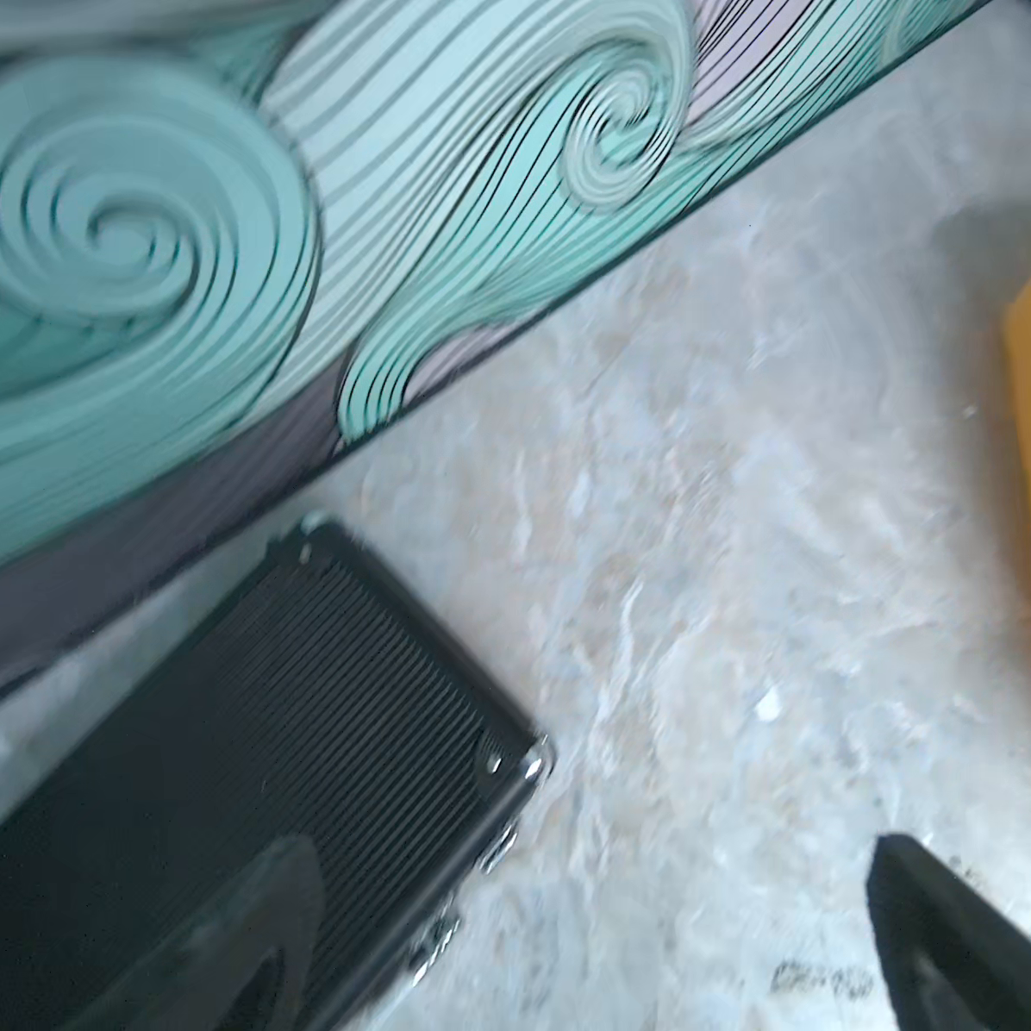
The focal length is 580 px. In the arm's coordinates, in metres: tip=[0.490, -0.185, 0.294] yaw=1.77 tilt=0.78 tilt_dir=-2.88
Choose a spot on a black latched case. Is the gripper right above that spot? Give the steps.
Black latched case: at (81, 939)
Spot straight below the gripper: (620, 760)
Gap right in the image ≈ -0.276 m
Gap up in the image ≈ -0.076 m
Image right, in the arm's axes = (cos(yaw), sin(yaw)) = (cos(1.77), sin(1.77)) = (-0.198, 0.980)
Image up, in the arm's axes = (-sin(yaw), cos(yaw)) = (-0.980, -0.198)
Move = gap right * image right + gap up * image up = -0.276 * (-0.198, 0.980) + (-0.076) * (-0.980, -0.198) = (0.129, -0.255) m
Goal = tip + move = (0.490, -0.185) + (0.129, -0.255) = (0.619, -0.440) m
Distance to move = sqrt(0.129^2 + (-0.255)^2) = 0.286 m
Lined up (within 0.02 m)? 0.286 >= 0.02, so no
